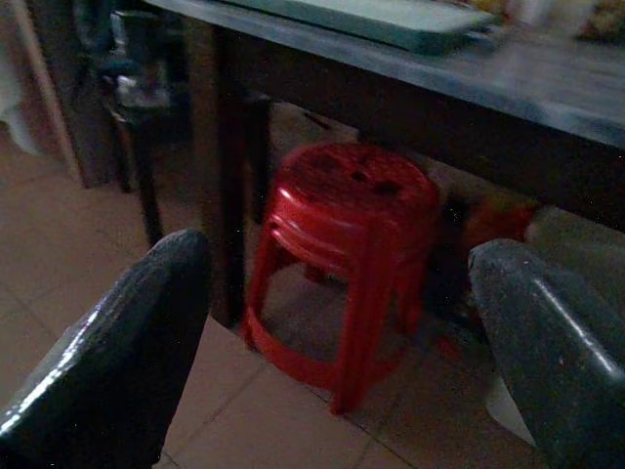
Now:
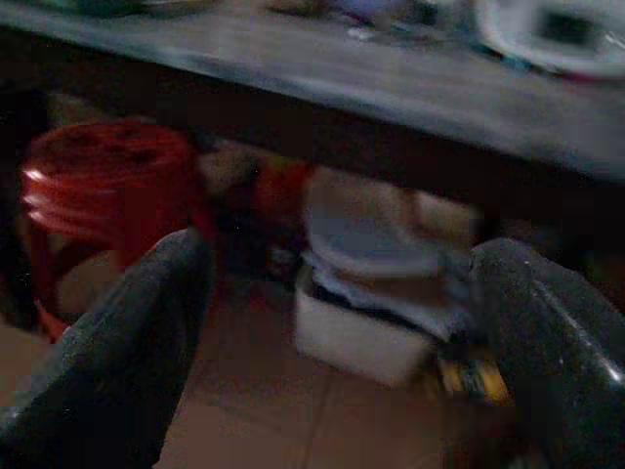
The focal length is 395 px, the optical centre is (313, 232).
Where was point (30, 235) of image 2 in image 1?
[264, 250]
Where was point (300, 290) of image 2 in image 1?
hidden
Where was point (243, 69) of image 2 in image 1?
out of view
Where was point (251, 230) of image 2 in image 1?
[453, 270]
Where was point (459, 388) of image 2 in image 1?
out of view
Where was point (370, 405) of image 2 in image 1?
out of view
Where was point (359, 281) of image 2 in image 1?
hidden
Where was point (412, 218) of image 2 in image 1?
out of view
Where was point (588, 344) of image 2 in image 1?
on the gripper
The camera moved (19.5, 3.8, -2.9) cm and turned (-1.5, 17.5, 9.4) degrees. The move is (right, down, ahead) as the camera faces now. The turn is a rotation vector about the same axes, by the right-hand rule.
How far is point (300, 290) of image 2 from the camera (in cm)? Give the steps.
Same point in image 1: hidden, so can't triangulate
Depth: about 78.4 cm
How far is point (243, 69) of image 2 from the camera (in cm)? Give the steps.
Same point in image 1: out of view, so can't triangulate
Depth: about 36.1 cm
